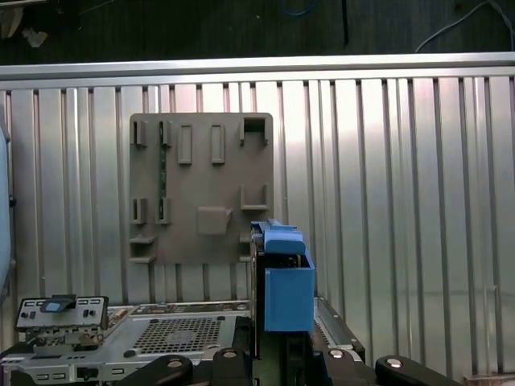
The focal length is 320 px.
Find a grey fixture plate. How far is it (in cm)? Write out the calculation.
Location: (203, 166)
Edge pixels: (201, 113), (201, 262)
Apparent span = 262 - 113 = 149 px
Physical span ≈ 21.4 cm
Depth = focal length · physical span / apparent span = 320 · 21.4 / 149 = 46.0 cm
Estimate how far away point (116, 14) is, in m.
1.274
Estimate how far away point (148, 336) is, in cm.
34.3
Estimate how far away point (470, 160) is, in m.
0.478
